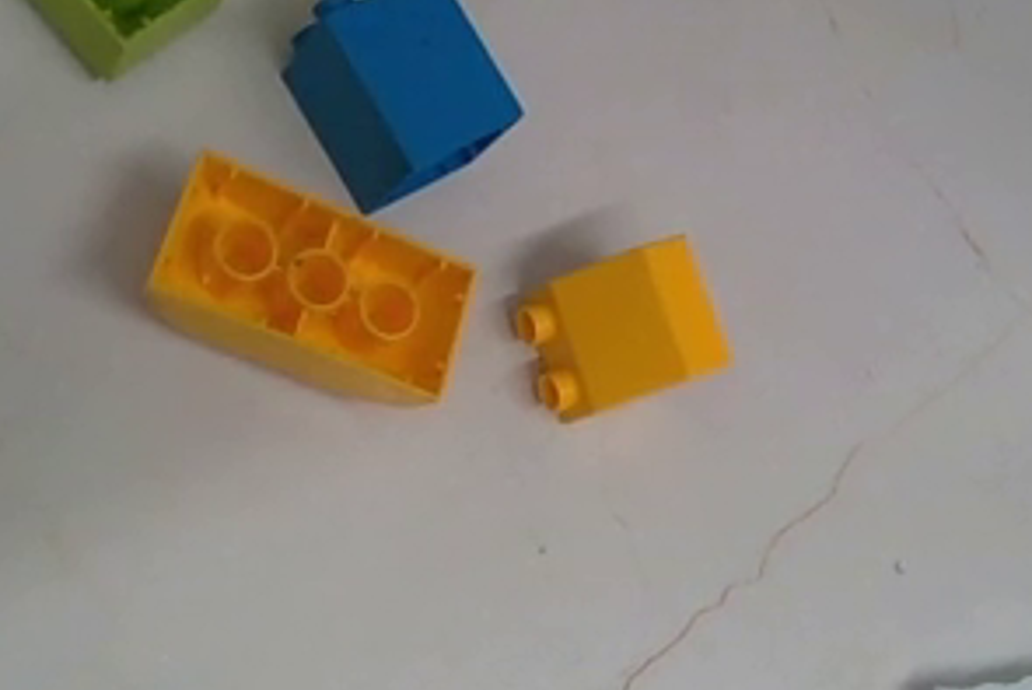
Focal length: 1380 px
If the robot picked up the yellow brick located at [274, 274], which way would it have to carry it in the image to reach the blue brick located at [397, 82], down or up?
up
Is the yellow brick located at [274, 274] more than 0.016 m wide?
Yes
